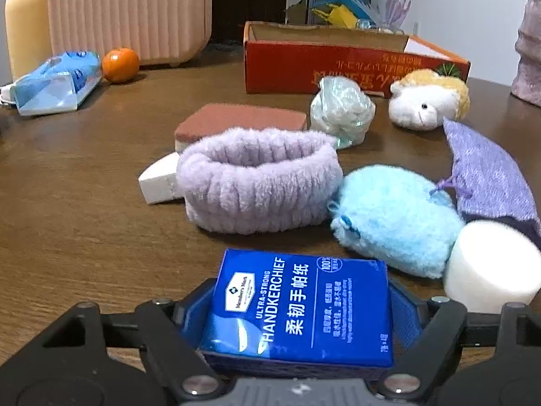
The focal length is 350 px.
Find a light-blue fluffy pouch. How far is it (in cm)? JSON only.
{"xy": [392, 219], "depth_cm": 18.5}
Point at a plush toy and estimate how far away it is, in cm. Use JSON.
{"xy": [428, 104], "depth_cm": 35.0}
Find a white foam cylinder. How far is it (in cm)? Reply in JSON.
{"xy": [496, 264], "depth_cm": 16.0}
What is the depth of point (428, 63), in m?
0.44
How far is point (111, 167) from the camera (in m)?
0.27
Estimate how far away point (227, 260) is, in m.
0.14
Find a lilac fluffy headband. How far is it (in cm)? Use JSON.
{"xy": [258, 184], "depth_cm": 18.0}
